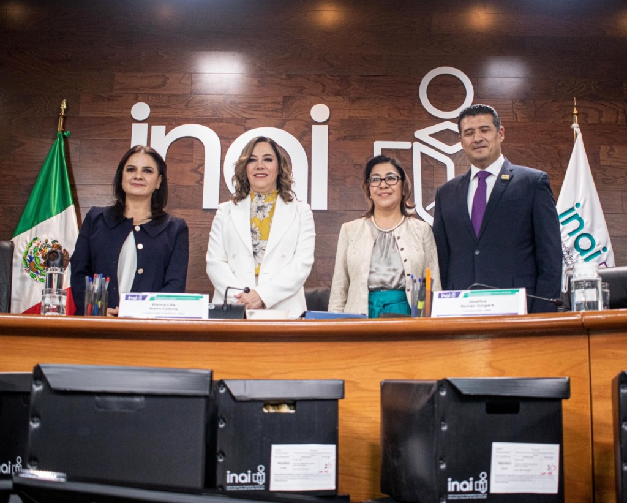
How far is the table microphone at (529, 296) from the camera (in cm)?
197.3
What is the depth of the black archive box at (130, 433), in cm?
130.5
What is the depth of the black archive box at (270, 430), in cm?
140.7
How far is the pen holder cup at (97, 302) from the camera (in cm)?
218.6
